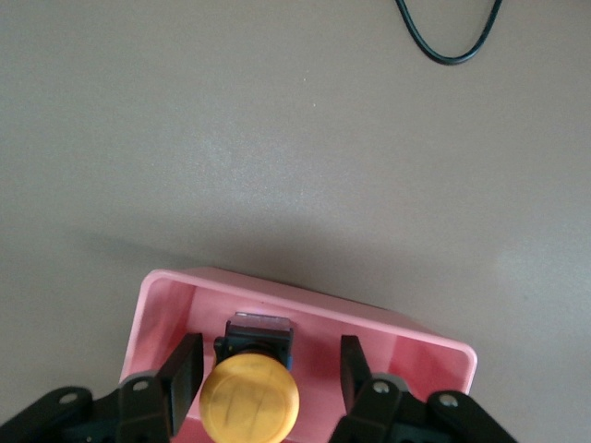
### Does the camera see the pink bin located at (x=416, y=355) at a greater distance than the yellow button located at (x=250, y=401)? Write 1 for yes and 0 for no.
1

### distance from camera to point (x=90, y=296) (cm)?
roughly 21.0 centimeters

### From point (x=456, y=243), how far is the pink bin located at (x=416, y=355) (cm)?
roughly 7.5 centimeters

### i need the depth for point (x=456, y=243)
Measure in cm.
roughly 22.1 centimeters

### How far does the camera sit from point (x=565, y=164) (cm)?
roughly 22.4 centimeters

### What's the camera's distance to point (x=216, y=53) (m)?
roughly 0.211 meters

